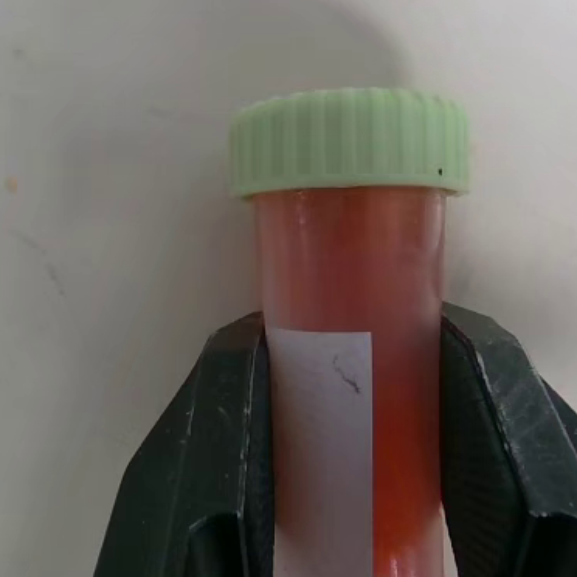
<question>Tell me if the green cap is wider than 1 inch.</question>
<answer>No.</answer>
<question>how long the green cap is?</question>
<answer>1.2 inches.</answer>
